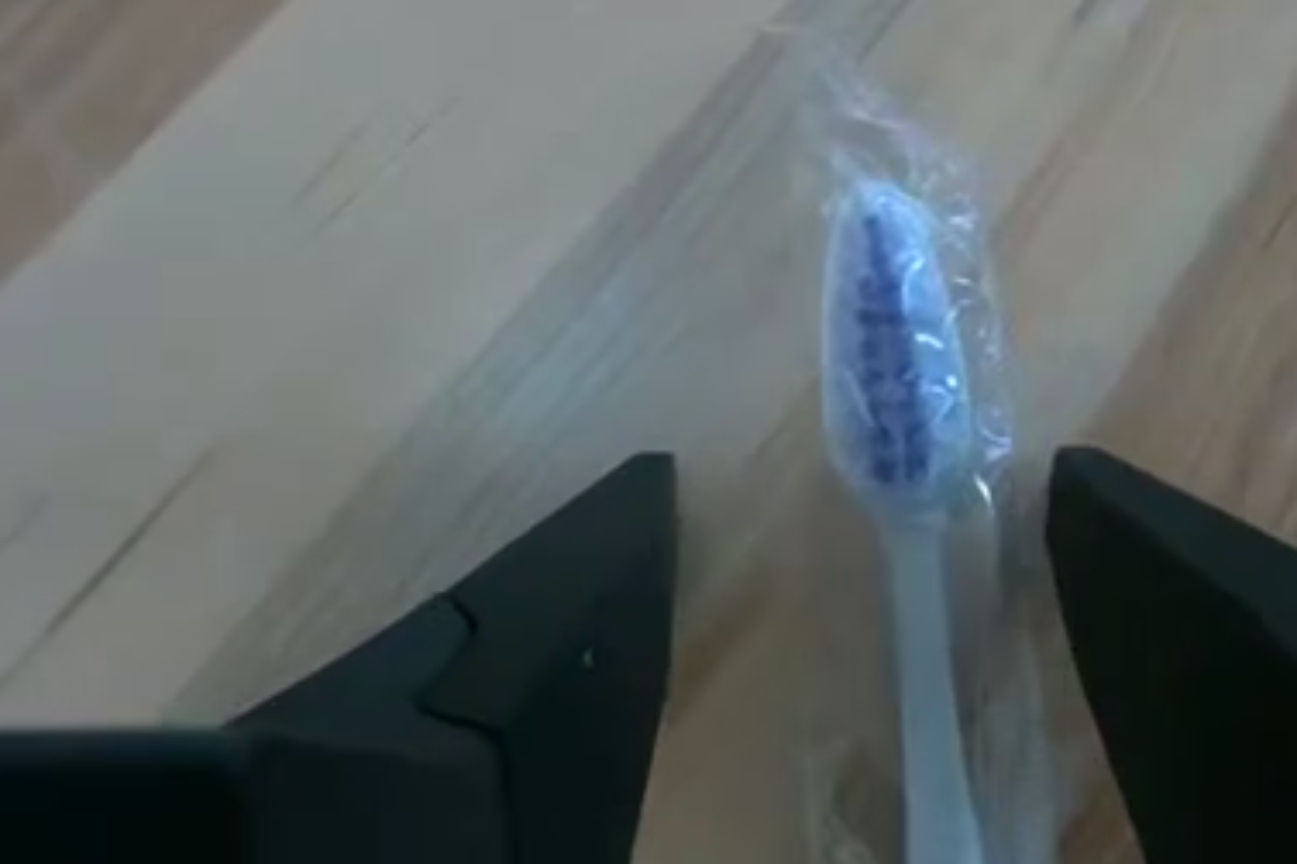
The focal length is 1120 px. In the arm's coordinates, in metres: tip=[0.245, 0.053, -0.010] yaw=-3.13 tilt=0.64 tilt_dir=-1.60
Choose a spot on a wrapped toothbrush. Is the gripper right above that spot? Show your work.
Wrapped toothbrush: pixel (896, 394)
Going straight down, the gripper lands at: (876, 480)
Gap right in the picture ≈ 0.000 m
Gap up in the picture ≈ 0.006 m
Picture right, in the arm's axes = (cos(yaw), sin(yaw)) = (cos(-3.13), sin(-3.13)) = (-1.000, -0.012)
Picture up, in the arm's axes = (-sin(yaw), cos(yaw)) = (0.012, -1.000)
Move = gap right * picture right + gap up * picture up = 0.000 * (-1.000, -0.012) + 0.006 * (0.012, -1.000) = (0.000, -0.006) m
Goal = tip + move = (0.245, 0.053) + (0.000, -0.006) = (0.245, 0.047) m
Distance to move = sqrt(0.000^2 + (-0.006)^2) = 0.006 m
Lined up (within 0.02 m)? 0.006 < 0.02, so yes
